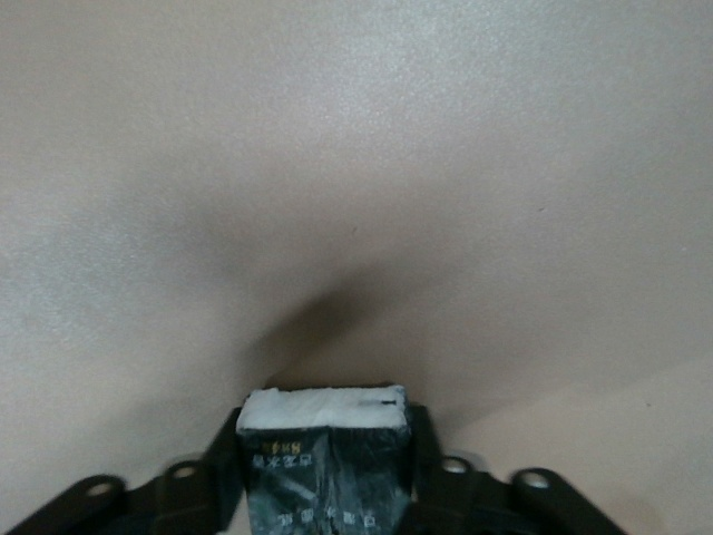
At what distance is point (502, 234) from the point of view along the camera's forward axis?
0.138m

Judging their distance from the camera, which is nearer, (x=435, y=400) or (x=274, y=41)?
(x=274, y=41)

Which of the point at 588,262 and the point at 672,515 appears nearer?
the point at 588,262

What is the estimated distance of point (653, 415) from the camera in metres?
0.157

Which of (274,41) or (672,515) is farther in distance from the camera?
(672,515)

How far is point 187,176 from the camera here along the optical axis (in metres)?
0.132

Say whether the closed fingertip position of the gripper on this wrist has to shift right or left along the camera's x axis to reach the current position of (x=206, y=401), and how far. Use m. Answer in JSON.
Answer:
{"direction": "left", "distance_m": 0.044}

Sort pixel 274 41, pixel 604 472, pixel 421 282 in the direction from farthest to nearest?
pixel 604 472, pixel 421 282, pixel 274 41

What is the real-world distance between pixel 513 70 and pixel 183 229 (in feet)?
0.362

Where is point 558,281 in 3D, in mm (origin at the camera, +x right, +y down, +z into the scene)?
(66, 4, 142)

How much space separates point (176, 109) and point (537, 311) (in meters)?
0.131

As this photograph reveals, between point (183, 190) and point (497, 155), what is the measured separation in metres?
0.097

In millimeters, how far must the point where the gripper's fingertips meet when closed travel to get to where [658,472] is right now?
128

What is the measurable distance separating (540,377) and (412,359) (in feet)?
0.153

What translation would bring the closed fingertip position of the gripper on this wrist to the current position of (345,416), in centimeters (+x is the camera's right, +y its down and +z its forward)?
(0.7, -1.6, -3.6)

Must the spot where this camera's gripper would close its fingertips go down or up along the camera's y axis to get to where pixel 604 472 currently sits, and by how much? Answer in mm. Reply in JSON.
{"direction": "down", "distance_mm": 18}

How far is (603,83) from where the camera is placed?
4.92 inches

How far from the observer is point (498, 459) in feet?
0.532

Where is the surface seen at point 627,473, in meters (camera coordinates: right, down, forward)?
(0.104, 0.079, 0.165)

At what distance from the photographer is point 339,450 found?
0.405 ft

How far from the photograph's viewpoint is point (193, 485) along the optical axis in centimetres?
10.7

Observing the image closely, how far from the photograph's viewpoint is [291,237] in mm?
137

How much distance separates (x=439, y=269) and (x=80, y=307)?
0.394 ft

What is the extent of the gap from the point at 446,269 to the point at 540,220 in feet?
0.110

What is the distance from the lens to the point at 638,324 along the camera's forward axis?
14.7 cm

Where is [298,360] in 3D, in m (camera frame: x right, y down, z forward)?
(-0.021, 0.032, 0.149)

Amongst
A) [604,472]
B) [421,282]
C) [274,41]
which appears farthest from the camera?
[604,472]
